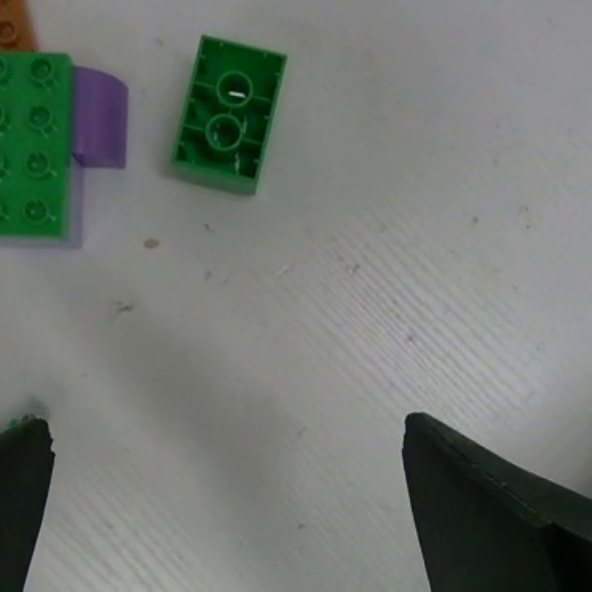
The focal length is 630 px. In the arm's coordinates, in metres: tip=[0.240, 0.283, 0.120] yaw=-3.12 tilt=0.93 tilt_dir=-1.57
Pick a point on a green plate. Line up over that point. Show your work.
Green plate: pixel (24, 141)
Spot straight below the gripper: (227, 412)
Gap right in the picture ≈ -0.068 m
Gap up in the picture ≈ 0.093 m
Picture right, in the arm's axes = (cos(yaw), sin(yaw)) = (cos(-3.12), sin(-3.12)) = (-1.000, -0.022)
Picture up, in the arm's axes = (-sin(yaw), cos(yaw)) = (0.022, -1.000)
Move = gap right × picture right + gap up × picture up = -0.068 × (-1.000, -0.022) + 0.093 × (0.022, -1.000) = (0.070, -0.092) m
New position = tip + move = (0.240, 0.283) + (0.070, -0.092) = (0.310, 0.191) m
Distance to move = √(0.070² + (-0.092)²) = 0.116 m
Lined up already (within 0.02 m)? 0.116 ≥ 0.02, so no
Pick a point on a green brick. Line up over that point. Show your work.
Green brick: pixel (232, 114)
Spot straight below the gripper: (227, 412)
Gap right in the picture ≈ 0.002 m
Gap up in the picture ≈ 0.108 m
Picture right, in the arm's axes = (cos(yaw), sin(yaw)) = (cos(-3.12), sin(-3.12)) = (-1.000, -0.022)
Picture up, in the arm's axes = (-sin(yaw), cos(yaw)) = (0.022, -1.000)
Move = gap right × picture right + gap up × picture up = 0.002 × (-1.000, -0.022) + 0.108 × (0.022, -1.000) = (0.000, -0.108) m
New position = tip + move = (0.240, 0.283) + (0.000, -0.108) = (0.240, 0.175) m
Distance to move = √(0.000² + (-0.108)²) = 0.108 m
Lined up already (within 0.02 m)? 0.108 ≥ 0.02, so no
